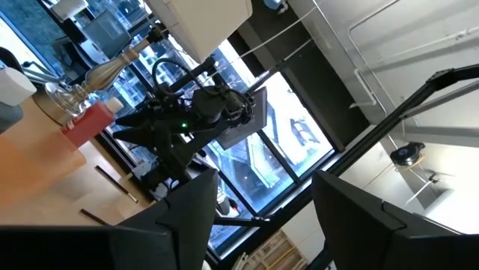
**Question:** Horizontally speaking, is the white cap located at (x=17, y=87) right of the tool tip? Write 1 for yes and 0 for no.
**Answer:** 0

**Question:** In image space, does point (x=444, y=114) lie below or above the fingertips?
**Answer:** above

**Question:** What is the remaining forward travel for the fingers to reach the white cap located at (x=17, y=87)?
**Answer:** around 11.3 centimetres

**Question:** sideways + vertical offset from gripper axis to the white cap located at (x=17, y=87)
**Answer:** left: 20.5 centimetres, up: 2.5 centimetres

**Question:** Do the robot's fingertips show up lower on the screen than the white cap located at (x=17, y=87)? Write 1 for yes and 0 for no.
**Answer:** 1

